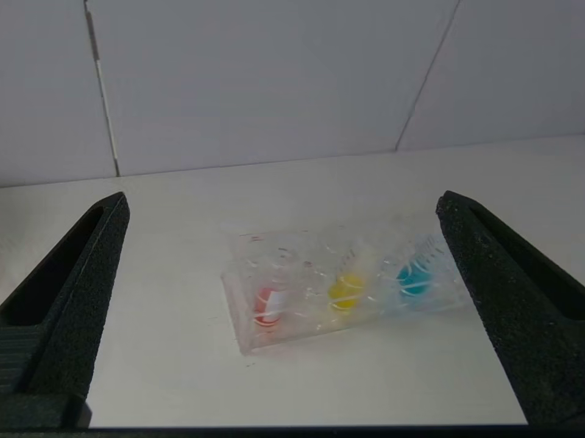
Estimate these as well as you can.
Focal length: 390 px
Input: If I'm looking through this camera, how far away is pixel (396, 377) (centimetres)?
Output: About 36.3 centimetres.
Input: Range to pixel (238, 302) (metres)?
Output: About 0.380 metres.
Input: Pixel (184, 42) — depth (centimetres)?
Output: About 38.5 centimetres.
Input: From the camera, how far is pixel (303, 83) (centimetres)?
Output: About 46.9 centimetres.
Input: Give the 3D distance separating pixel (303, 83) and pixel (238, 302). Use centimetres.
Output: About 26.7 centimetres.
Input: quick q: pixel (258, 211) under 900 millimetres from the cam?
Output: Yes.
